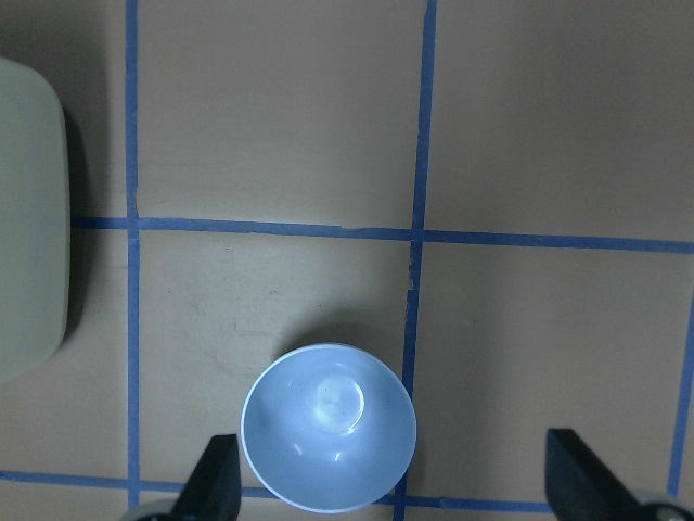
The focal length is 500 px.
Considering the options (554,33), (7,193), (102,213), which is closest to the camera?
(7,193)

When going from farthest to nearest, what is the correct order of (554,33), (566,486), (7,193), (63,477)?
1. (63,477)
2. (554,33)
3. (7,193)
4. (566,486)

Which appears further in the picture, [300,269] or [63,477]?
[63,477]

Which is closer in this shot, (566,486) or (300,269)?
(566,486)

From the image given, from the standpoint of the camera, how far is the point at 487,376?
43.6 cm

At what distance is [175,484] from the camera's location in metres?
0.46

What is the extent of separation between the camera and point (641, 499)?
44.6 centimetres

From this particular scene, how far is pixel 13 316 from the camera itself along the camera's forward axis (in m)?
0.35

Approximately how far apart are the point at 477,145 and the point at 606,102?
108mm

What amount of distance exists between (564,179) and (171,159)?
12.74 inches

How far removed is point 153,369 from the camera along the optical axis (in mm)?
441

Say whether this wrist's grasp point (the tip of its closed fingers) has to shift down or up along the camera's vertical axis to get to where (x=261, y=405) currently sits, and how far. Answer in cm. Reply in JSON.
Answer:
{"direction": "down", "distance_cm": 6.0}

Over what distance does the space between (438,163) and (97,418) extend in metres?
0.37

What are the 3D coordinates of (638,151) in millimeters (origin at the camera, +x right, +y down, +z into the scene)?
(234, -90, 407)

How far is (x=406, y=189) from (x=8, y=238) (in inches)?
11.46

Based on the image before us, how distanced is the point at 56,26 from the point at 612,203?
0.47 metres

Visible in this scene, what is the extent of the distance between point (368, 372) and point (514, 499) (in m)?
0.18

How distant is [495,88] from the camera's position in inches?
15.90

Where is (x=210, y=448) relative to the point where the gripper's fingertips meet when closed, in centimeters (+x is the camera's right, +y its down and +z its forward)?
(-5.0, -0.7, -2.4)

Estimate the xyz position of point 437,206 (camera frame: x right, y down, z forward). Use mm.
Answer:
(73, -46, 417)

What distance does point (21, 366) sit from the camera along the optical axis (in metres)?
0.38

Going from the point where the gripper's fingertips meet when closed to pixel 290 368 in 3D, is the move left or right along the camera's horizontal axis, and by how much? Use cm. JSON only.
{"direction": "left", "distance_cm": 6.2}

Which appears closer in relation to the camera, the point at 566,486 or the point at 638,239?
the point at 566,486

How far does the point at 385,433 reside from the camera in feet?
1.37

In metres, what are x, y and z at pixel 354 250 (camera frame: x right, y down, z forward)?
(0.004, -0.010, 0.424)

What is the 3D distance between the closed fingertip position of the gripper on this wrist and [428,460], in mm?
318

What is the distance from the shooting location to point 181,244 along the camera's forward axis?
0.43 m
